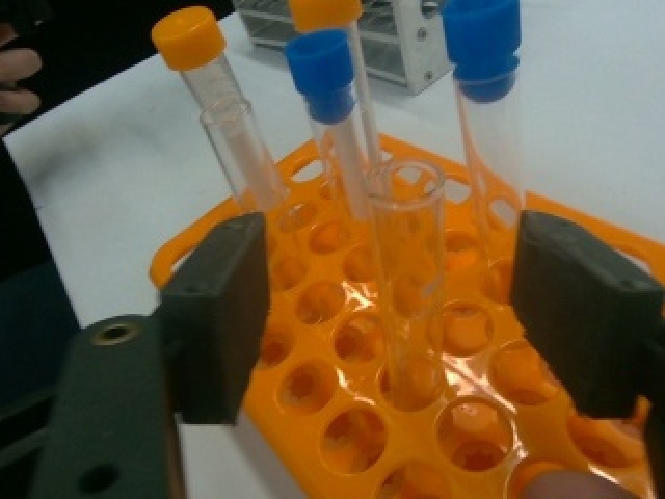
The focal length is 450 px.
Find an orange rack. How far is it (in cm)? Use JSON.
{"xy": [501, 431], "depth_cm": 11.7}
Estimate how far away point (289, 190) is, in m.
0.205
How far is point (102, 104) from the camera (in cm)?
47.7
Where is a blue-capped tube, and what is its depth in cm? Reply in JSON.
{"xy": [481, 21], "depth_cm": 8.8}
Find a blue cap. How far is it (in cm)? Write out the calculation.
Location: (318, 53)
Edges: (313, 34), (334, 121)
Size in pixels = √((334 - 313)² + (121 - 34)²) = 89 px
Real size ≈ 2.2 cm
Depth = focal length · real size / size in pixels = 450 · 2.2 / 89 = 11.1 cm
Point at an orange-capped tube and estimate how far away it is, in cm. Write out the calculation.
Location: (185, 34)
Edges: (172, 70), (223, 47)
Size in pixels = √((223 - 172)² + (70 - 47)²) = 56 px
Real size ≈ 1.8 cm
Depth = focal length · real size / size in pixels = 450 · 1.8 / 56 = 14.5 cm
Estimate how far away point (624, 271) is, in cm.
7.2
